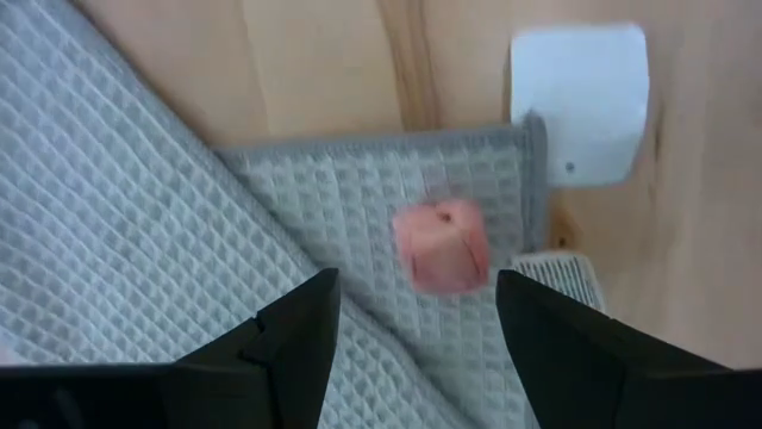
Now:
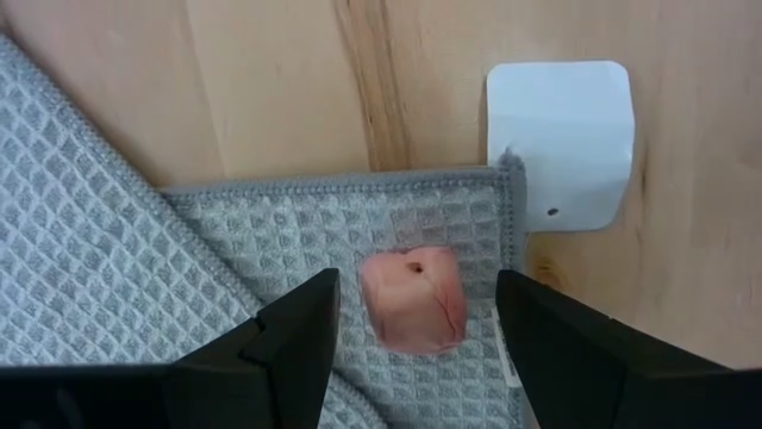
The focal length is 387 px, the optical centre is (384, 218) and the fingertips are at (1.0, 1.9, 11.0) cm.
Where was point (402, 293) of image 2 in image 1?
[432, 239]
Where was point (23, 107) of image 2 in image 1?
[91, 73]
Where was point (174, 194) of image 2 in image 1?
[225, 152]
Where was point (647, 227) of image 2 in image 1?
[659, 182]
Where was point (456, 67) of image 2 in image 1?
[483, 33]
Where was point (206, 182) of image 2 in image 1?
[254, 142]
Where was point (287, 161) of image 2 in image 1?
[326, 121]
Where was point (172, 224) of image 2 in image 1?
[224, 179]
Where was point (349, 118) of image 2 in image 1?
[383, 81]
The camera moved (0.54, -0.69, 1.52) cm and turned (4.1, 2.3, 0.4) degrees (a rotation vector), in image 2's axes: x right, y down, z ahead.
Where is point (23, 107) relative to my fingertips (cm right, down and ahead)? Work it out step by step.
Match in image 1: (91, 73)
Lens distortion: small
Corrected for the turn = (91, 73) rotated by (-4.1, -2.3, -0.4) degrees = (72, 102)
Shift in x = 72 − 23 = 49 px
Pixels from centre = 72 − 384 = -312 px
Depth = (focal length × move right − pixels from centre × move ahead) / shift = (387 × 0.54 − (-312) × 1.52) / 49 = (208.98 − (-474.24)) / 49 = 683.22 / 49 = 13.9 cm
Right of the camera = (x − centre x) × depth / focal length = (23 − 384) × 13.9 / 387 = -13.0 cm
Down from the camera = (y − centre y) × depth / focal length = (107 − 218) × 13.9 / 387 = -4.0 cm
From the fingertips = (right, down, depth) − fingertips = (-13.0, -4.0, 13.9) − (1.0, 1.9, 11.0) = (-14.0, -5.9, 2.9) cm
Between the fingers? no
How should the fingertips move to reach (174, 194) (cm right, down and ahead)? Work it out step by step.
Match in image 1: (225, 152)
Lens distortion: small
Corrected for the turn = (225, 152) rotated by (-4.1, -2.3, -0.4) degrees = (208, 180)
Shift in x = 208 − 174 = 34 px
Pixels from centre = 208 − 384 = -176 px
Depth = (focal length × move right − pixels from centre × move ahead) / shift = (387 × 0.54 − (-176) × 1.52) / 34 = (208.98 − (-267.52)) / 34 = 476.5 / 34 = 14.0 cm
Right of the camera = (x − centre x) × depth / focal length = (174 − 384) × 14.0 / 387 = -7.6 cm
Down from the camera = (y − centre y) × depth / focal length = (194 − 218) × 14.0 / 387 = -0.9 cm
From the fingertips = (right, down, depth) − fingertips = (-7.6, -0.9, 14.0) − (1.0, 1.9, 11.0) = (-8.6, -2.8, 3.0) cm
Between the fingers? no
